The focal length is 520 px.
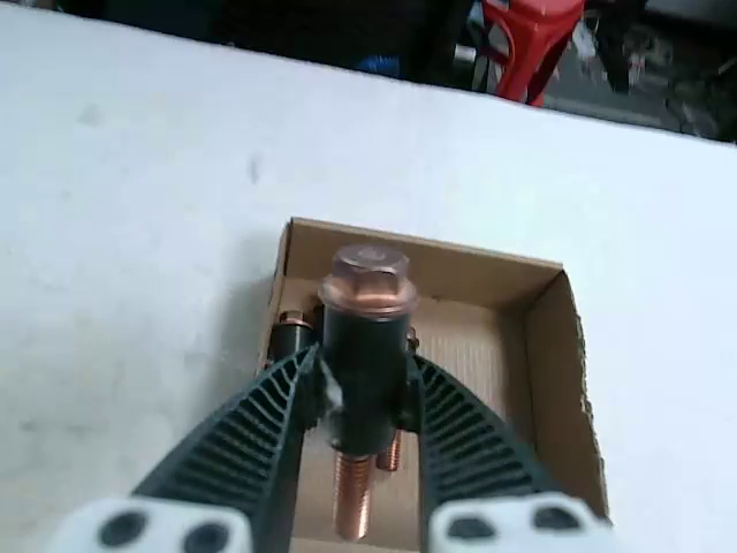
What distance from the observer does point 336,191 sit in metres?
0.339

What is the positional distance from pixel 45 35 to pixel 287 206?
22.1 cm

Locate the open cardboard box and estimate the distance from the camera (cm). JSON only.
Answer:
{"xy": [541, 282], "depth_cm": 28.7}

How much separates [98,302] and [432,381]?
21.7 centimetres

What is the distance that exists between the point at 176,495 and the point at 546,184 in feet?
1.158

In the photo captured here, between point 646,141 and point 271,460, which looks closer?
point 271,460

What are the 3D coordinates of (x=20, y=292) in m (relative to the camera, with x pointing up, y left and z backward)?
(-0.008, 0.181, -0.262)

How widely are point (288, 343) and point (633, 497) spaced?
19.4 cm

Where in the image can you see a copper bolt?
(369, 282)

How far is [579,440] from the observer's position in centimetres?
23.3

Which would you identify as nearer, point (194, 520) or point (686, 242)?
point (194, 520)

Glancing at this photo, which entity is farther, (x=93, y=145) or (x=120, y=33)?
(x=120, y=33)

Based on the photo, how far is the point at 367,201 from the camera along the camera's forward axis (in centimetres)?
34.0

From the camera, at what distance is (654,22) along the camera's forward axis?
1866 millimetres

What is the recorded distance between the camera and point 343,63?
2.151 ft

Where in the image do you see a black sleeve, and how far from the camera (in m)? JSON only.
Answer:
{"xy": [366, 386], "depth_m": 0.119}

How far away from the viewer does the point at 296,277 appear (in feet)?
0.965

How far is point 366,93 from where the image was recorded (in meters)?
0.398

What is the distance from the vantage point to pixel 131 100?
13.63 inches

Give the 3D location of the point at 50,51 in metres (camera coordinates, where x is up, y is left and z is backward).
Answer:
(0.155, 0.227, -0.356)
